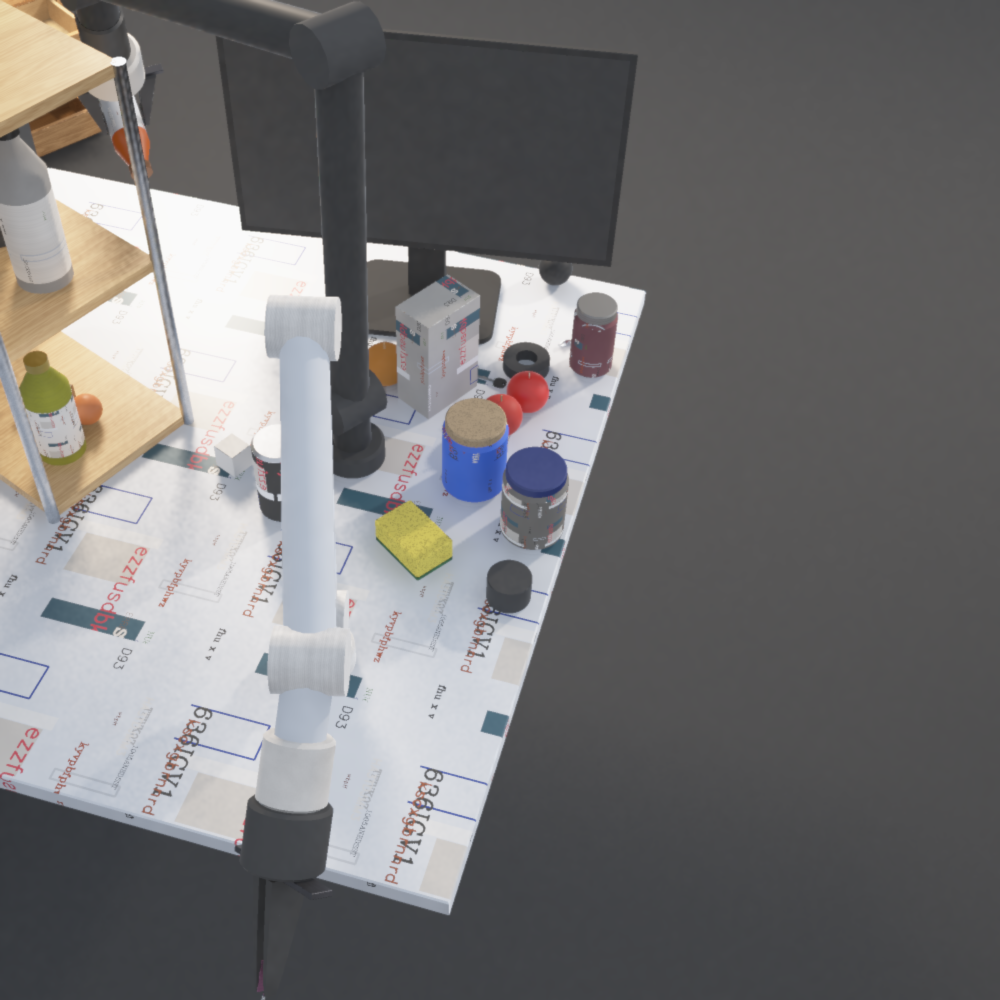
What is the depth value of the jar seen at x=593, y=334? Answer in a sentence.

The jar seen at x=593, y=334 is at a depth of 1.85 m.

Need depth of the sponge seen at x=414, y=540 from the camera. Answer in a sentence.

The distance from the camera to the sponge seen at x=414, y=540 is 1.66 m.

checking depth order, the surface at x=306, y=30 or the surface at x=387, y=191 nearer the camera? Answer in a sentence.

Between the surface at x=306, y=30 and the surface at x=387, y=191, the one more in the foreground is the surface at x=306, y=30.

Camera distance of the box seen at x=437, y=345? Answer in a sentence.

From the lens, the box seen at x=437, y=345 is about 1.77 m away.

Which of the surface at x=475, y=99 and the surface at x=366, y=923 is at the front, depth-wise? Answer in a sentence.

Comparing the surface at x=475, y=99 with the surface at x=366, y=923, the nearer to the camera is the surface at x=475, y=99.

